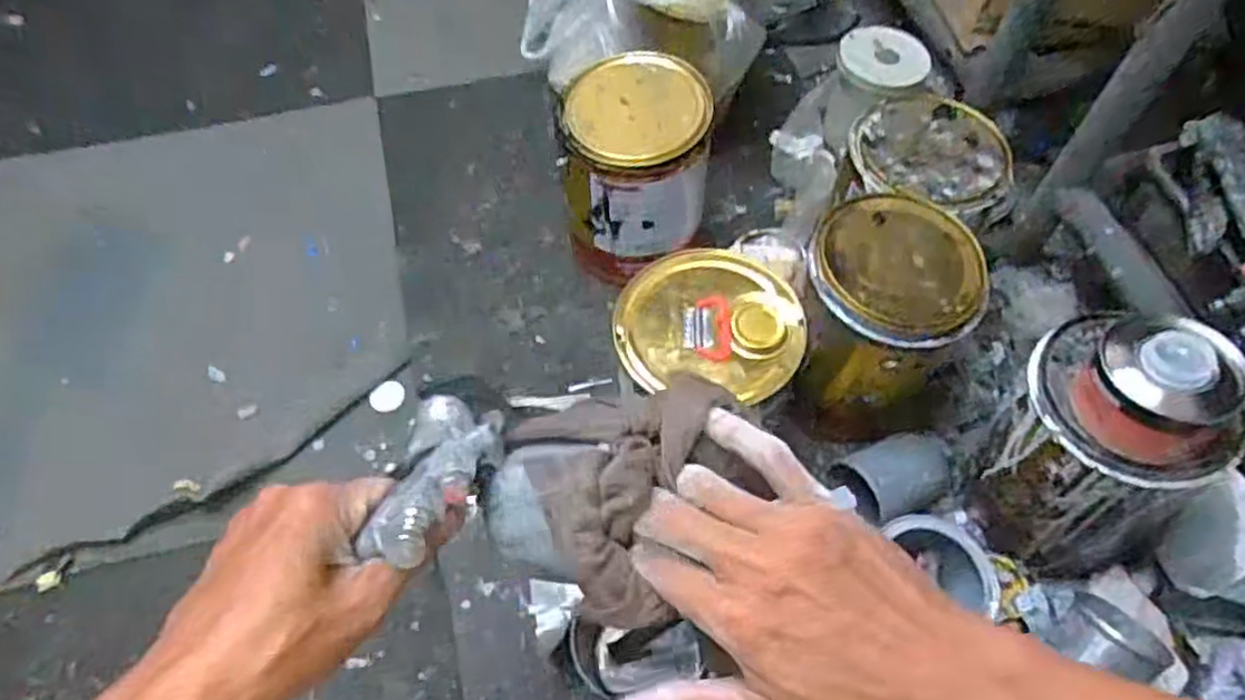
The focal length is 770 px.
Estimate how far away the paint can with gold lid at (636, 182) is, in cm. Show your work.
Opposite edges: (625, 52), (625, 283)
True span ≈ 26.3 cm
Span in pixels = 283 - 52 = 231 px
Distance from the camera = focal length × true span / span in pixels = 770 × 26.3 / 231 = 87.7 cm
